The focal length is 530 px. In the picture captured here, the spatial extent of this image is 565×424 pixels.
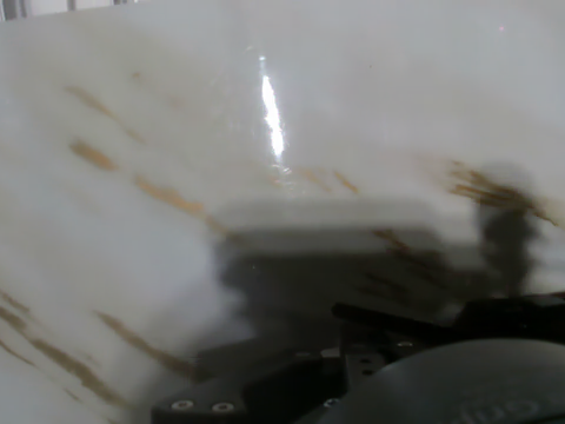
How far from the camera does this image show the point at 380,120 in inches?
8.96

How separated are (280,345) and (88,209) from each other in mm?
100

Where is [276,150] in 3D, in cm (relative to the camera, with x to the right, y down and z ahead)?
(-0.3, -2.6, 22.5)

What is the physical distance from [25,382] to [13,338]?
19mm

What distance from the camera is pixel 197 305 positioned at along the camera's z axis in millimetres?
226

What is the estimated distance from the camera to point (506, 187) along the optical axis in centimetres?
23.3

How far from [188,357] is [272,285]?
47 mm

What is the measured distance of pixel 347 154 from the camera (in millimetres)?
227

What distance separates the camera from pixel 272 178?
22.6cm

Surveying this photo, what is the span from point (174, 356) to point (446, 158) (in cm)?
14.4

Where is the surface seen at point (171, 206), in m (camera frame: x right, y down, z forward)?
(-0.047, -0.002, 0.224)

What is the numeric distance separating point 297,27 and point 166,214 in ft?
0.31

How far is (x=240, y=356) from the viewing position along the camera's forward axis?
229 millimetres

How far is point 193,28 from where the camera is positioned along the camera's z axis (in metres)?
0.22

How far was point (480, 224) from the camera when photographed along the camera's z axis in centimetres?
23.3

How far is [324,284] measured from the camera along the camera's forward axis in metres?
0.23

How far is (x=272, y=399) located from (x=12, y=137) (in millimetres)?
164

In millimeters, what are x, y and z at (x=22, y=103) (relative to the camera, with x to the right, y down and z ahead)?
(-107, -45, 218)
